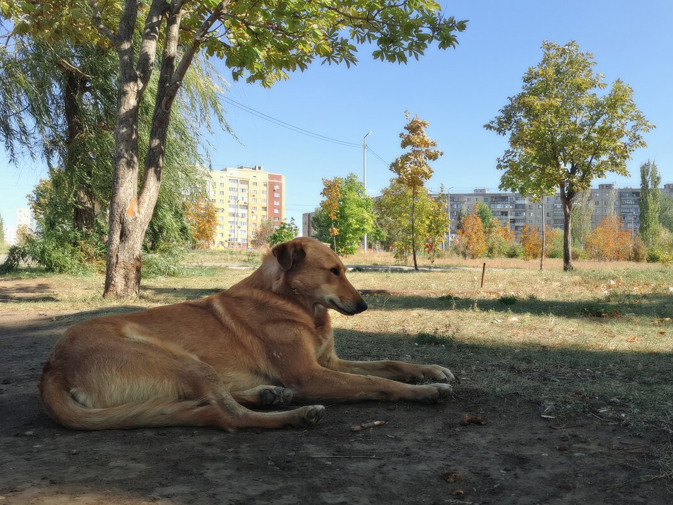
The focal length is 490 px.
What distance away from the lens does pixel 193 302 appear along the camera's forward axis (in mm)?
3676

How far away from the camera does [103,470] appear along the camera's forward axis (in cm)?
226

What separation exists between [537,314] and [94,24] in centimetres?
954

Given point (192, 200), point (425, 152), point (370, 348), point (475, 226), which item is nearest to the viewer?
point (370, 348)

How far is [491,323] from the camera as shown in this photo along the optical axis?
6.83 metres

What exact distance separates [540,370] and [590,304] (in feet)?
15.7

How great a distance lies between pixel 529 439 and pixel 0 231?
92207mm

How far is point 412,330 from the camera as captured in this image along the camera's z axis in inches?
254

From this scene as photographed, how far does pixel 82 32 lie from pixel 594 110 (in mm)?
17915

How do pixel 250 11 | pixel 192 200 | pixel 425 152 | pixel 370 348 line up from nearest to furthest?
1. pixel 370 348
2. pixel 250 11
3. pixel 192 200
4. pixel 425 152

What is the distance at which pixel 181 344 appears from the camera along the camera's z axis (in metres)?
3.18

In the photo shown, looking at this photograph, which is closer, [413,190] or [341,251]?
[413,190]

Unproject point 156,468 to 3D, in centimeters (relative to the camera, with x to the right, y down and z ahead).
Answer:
(-83, 100, 228)

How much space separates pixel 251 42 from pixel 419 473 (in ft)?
28.0

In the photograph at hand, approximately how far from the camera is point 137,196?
31.0 feet

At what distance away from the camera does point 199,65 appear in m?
15.2

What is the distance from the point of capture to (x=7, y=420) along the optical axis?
3121 mm

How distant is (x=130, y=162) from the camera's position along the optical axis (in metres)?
9.02

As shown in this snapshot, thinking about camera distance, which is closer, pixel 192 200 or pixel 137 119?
pixel 137 119

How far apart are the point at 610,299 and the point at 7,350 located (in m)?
10.0

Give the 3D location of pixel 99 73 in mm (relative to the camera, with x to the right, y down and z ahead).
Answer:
(-6860, -5188, 14280)

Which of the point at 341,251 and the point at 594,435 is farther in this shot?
the point at 341,251

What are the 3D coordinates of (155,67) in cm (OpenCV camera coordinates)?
(-523, -535, 1423)
